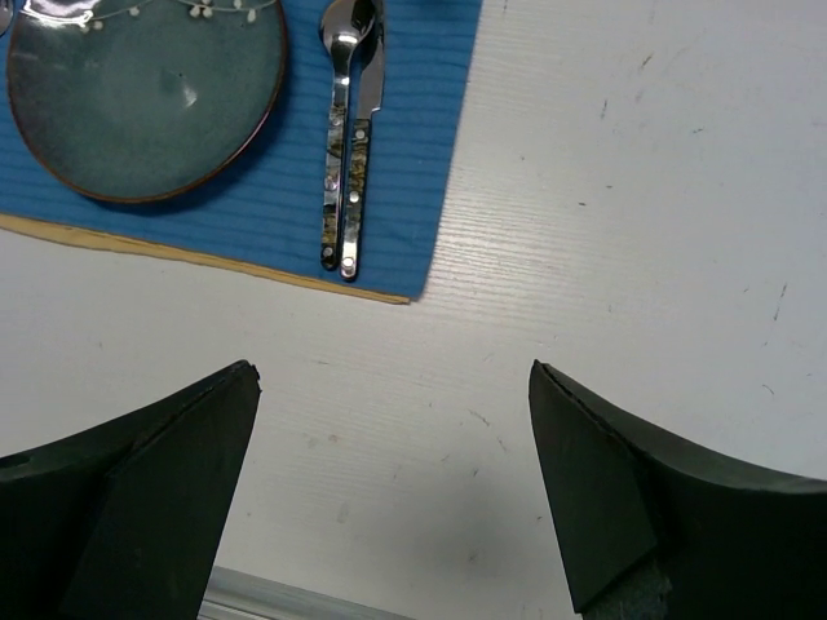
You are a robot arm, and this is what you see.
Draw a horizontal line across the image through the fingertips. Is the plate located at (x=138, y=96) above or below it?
Above
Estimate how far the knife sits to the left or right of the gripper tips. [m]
0.026m left
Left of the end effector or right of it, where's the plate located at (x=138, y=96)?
Left
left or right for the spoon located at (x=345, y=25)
Left
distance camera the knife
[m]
0.361m
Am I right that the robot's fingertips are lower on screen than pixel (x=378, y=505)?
No
